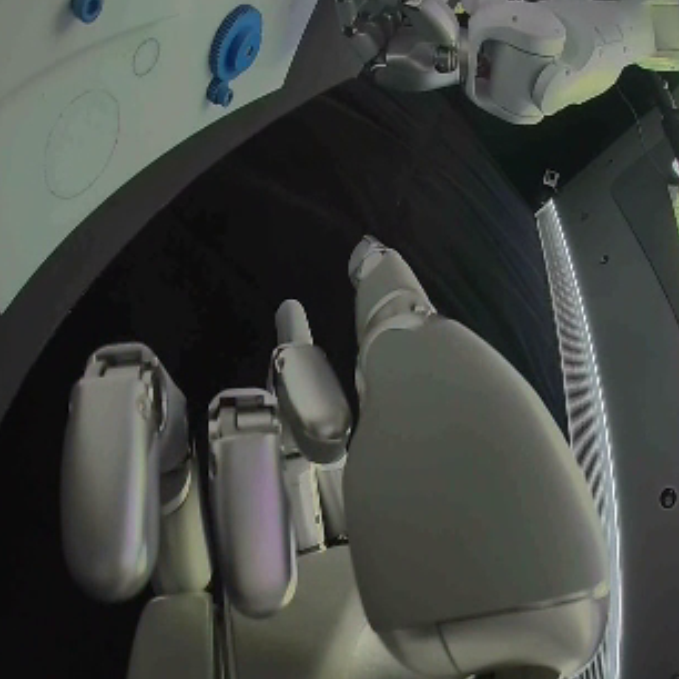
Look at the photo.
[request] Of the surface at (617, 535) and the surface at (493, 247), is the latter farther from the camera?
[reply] yes
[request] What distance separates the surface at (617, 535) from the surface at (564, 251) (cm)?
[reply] 164 cm
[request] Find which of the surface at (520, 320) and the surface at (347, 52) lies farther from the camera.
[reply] the surface at (520, 320)
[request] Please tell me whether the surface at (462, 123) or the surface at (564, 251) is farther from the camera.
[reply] the surface at (462, 123)
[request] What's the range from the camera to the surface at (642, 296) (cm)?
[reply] 108 cm
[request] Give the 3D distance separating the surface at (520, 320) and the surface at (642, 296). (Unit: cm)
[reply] 77 cm
